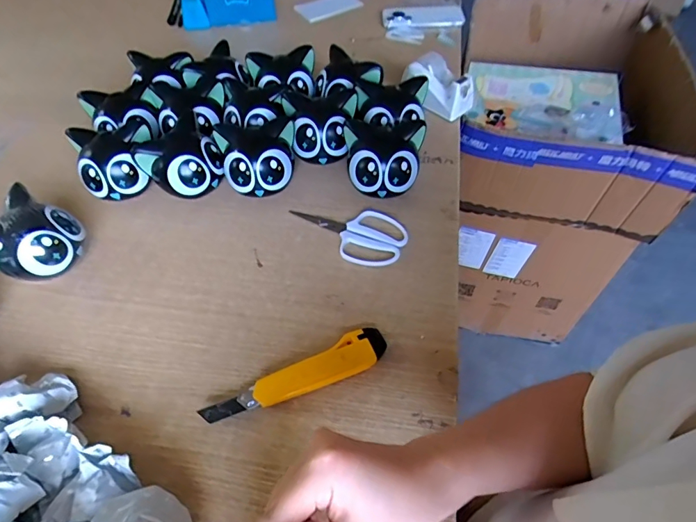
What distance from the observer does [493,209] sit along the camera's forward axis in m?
0.885

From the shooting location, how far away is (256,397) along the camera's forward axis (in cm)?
40.9

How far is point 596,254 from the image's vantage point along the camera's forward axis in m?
0.918

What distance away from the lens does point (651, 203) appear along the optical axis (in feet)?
2.486

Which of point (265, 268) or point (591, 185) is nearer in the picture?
point (265, 268)

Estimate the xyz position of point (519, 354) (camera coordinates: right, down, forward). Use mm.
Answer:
(507, 278, 1281)

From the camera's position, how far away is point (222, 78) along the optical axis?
653 millimetres

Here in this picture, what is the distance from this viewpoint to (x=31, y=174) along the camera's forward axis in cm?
63.6

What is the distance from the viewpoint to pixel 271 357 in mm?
451

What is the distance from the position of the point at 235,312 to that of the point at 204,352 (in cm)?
5.5

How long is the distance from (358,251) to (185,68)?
0.409 m

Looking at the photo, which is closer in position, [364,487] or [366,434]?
[364,487]

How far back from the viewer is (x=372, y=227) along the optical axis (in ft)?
1.798

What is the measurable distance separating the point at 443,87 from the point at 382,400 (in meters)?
0.482

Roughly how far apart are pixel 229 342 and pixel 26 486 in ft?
0.659

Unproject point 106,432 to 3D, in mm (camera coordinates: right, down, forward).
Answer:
(-231, 164, 407)

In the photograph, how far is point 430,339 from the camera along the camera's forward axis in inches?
18.06

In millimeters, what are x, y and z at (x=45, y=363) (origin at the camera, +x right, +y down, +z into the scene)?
(-320, 109, 450)

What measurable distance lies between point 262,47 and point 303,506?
0.955 m

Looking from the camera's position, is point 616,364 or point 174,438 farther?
point 174,438

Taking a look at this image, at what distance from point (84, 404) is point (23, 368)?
8.8 cm

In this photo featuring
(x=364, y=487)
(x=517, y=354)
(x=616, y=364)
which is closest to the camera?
(x=364, y=487)

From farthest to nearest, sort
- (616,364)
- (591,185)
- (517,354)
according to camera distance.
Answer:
(517,354) → (591,185) → (616,364)
